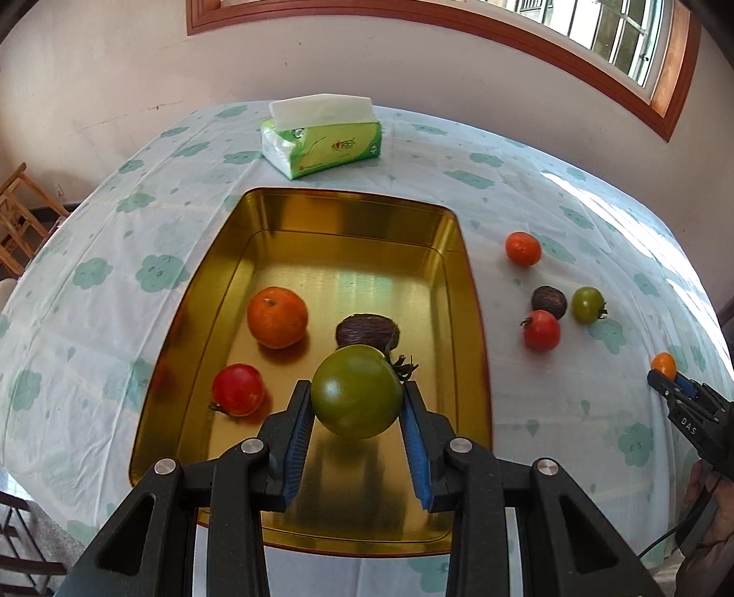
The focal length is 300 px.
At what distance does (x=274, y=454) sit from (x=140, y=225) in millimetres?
327

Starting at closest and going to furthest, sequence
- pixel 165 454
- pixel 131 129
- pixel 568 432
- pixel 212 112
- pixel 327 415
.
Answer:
pixel 327 415, pixel 165 454, pixel 568 432, pixel 212 112, pixel 131 129

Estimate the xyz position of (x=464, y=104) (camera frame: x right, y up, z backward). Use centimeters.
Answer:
(26.8, 53.3, -66.1)

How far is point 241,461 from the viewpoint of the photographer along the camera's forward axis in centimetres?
6.6

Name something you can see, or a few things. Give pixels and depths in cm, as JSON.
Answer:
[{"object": "green tomato", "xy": [357, 391], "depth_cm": 10.0}, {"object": "dark wrinkled fruit", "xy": [366, 330], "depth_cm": 18.1}, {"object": "worktop", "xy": [117, 255], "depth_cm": 23.3}, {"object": "gold tin", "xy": [460, 255], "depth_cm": 21.0}, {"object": "orange mandarin", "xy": [278, 317], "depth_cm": 17.5}, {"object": "small mandarin", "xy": [522, 249], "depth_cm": 25.7}]

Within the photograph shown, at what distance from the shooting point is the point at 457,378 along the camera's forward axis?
19.1 cm

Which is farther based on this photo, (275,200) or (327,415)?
(275,200)

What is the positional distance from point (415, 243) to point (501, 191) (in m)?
0.198

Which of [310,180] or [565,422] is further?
[310,180]

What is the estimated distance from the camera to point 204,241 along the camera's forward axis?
25.2 centimetres

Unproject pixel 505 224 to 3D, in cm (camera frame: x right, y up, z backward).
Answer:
(16.2, 8.8, -31.6)

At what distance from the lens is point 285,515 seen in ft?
0.430

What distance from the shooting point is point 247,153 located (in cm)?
36.5

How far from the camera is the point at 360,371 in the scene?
0.337ft

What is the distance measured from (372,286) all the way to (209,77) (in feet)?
3.085

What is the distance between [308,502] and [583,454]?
204 mm

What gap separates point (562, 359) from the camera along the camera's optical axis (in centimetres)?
21.3

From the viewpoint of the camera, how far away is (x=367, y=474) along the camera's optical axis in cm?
15.3
